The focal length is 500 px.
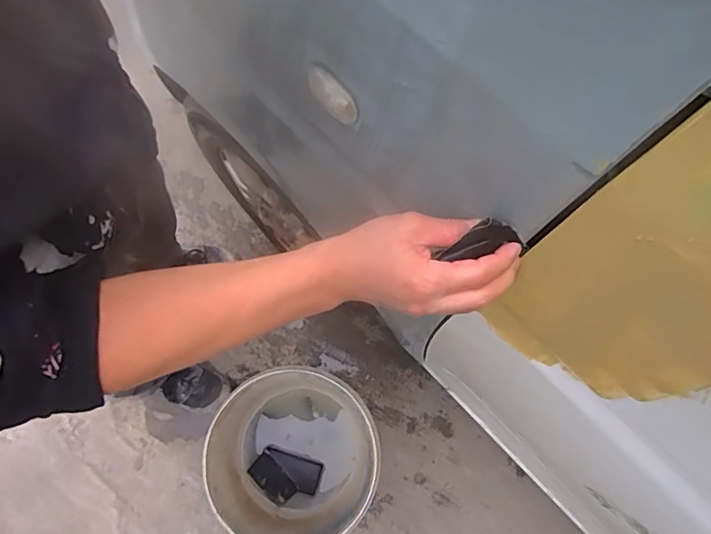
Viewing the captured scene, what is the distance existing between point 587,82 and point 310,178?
1.178ft

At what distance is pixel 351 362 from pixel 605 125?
1.08m

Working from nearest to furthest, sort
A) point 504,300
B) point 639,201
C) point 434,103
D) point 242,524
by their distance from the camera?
1. point 639,201
2. point 434,103
3. point 504,300
4. point 242,524

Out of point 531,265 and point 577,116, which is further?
point 531,265

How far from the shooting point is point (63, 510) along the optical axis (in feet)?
3.83

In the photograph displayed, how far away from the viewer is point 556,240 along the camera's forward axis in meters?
0.34

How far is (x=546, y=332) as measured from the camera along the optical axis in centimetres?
42.3

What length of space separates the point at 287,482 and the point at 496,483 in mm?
486

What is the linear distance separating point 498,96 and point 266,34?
254mm

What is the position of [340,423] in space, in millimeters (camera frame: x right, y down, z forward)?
(-34, 356, 1149)

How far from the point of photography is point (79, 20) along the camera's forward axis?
275mm

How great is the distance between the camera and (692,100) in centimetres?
23.7

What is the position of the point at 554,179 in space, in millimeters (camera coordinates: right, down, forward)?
(123, -54, 312)

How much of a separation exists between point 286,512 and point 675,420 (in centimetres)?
87.4

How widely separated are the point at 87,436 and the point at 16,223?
3.750 feet

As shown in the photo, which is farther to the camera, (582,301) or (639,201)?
(582,301)

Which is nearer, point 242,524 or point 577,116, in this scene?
point 577,116

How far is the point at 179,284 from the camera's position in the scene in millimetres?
363

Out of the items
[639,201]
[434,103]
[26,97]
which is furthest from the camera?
[434,103]

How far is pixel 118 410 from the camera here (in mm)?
1203

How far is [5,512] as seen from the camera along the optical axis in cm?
116.0

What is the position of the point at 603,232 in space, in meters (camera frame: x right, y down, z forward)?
(0.151, -0.021, 0.307)

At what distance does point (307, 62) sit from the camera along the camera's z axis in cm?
43.7
